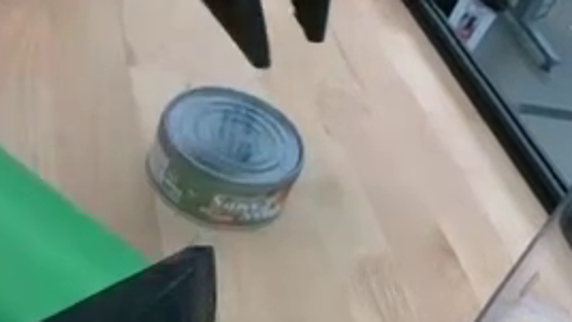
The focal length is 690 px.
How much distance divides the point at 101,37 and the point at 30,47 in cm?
4.9

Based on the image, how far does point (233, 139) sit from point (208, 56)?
0.160 meters

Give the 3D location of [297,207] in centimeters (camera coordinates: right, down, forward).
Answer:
(0.9, 2.9, 42.7)

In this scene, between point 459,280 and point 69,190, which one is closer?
point 69,190

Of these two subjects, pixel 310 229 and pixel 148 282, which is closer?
pixel 148 282

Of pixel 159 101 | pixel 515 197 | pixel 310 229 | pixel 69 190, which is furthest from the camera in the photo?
pixel 515 197

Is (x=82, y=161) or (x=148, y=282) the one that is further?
(x=82, y=161)

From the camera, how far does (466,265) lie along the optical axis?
0.441 metres

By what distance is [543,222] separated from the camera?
507 millimetres

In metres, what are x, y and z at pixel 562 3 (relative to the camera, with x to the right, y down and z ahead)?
(1.569, -0.900, 3.723)

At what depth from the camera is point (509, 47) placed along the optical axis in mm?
2990

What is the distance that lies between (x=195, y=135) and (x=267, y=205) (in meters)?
0.057

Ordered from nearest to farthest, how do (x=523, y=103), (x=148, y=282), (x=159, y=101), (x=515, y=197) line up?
(x=148, y=282)
(x=159, y=101)
(x=515, y=197)
(x=523, y=103)

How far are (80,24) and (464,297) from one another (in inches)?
12.41

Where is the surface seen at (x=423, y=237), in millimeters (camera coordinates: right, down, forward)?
(91, 51, 446)

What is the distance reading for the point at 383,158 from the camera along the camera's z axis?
0.497 meters

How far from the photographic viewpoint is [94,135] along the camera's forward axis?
41.6 cm

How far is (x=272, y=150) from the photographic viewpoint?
1.224 ft

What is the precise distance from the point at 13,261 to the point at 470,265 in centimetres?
28.1

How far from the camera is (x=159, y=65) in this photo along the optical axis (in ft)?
1.604

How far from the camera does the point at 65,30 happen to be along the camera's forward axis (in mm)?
481

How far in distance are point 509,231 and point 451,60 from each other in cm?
21.7

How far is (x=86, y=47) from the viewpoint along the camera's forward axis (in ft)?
1.558
